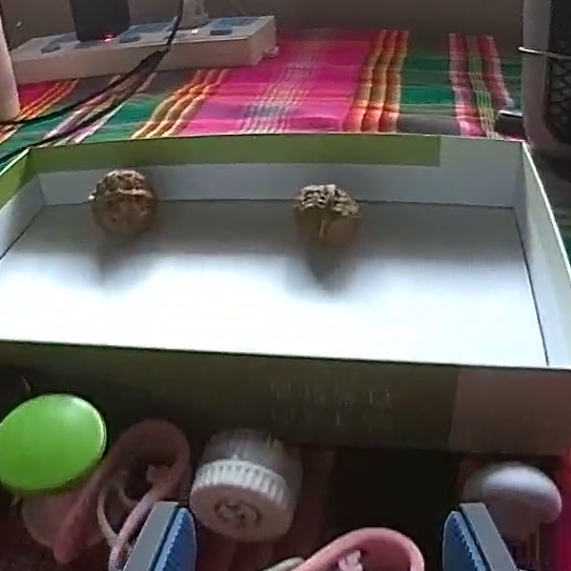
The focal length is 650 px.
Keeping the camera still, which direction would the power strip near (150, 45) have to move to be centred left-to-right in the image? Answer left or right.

right

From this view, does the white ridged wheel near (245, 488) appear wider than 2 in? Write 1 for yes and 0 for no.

0

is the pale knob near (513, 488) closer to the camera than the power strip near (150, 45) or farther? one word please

closer

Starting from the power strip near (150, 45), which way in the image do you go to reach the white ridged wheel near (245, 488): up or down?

down

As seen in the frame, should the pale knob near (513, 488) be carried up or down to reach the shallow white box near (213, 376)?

up

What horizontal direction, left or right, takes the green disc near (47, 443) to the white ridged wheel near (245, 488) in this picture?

right

